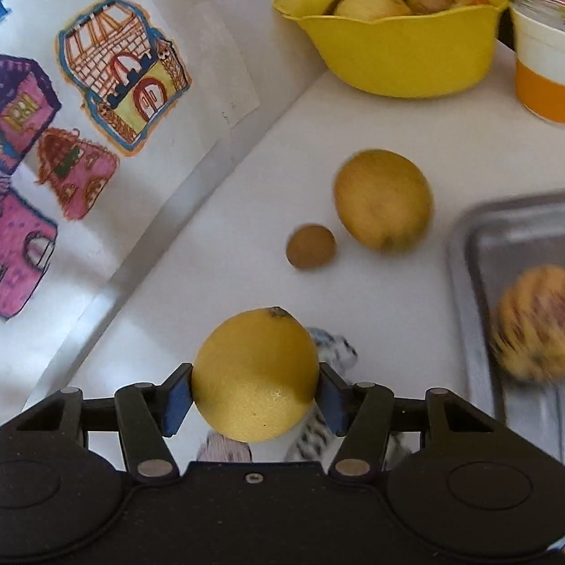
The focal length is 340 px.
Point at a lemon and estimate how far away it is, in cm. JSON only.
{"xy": [255, 376], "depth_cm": 11.3}
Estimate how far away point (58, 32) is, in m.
0.124
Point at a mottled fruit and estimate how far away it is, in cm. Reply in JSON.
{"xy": [543, 331], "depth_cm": 9.1}
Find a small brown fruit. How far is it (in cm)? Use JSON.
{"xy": [311, 245], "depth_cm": 18.2}
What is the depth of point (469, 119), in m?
0.200
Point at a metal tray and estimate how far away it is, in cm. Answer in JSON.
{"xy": [471, 267], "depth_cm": 14.7}
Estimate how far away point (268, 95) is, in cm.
26.8
